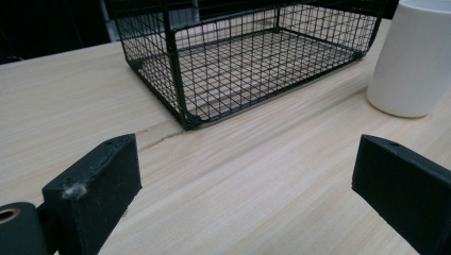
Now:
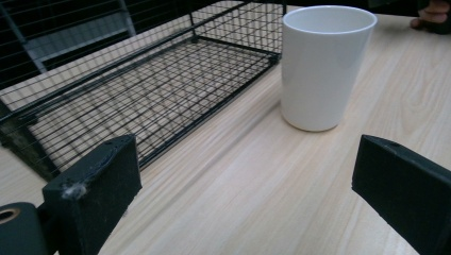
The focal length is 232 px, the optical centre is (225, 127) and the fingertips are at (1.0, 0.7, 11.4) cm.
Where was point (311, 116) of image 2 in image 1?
[400, 103]
